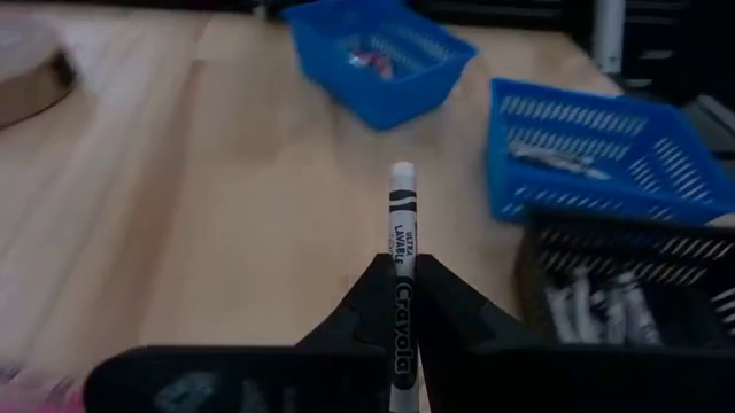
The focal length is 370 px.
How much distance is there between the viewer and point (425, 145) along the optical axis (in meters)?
0.323

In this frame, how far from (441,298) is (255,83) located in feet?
1.119

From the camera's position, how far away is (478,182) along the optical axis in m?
0.299

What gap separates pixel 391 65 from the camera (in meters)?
0.389

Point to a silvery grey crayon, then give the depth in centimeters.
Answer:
(400, 218), 10.9 centimeters

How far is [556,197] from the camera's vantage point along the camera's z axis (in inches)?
9.34

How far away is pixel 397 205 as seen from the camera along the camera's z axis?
0.362 ft

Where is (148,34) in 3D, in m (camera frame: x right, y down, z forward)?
(-0.241, -0.191, 0.401)

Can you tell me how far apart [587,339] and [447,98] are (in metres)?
0.254

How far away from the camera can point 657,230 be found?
0.216 meters

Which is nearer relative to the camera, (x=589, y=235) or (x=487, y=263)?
(x=589, y=235)

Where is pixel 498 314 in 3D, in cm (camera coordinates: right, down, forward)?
(2.4, 2.0, 7.0)

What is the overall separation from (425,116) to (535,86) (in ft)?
0.320

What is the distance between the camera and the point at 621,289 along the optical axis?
0.704 feet

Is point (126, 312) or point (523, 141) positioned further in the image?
point (523, 141)

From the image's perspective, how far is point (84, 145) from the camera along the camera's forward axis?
28.3 cm

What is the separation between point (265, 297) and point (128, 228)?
4.13 inches
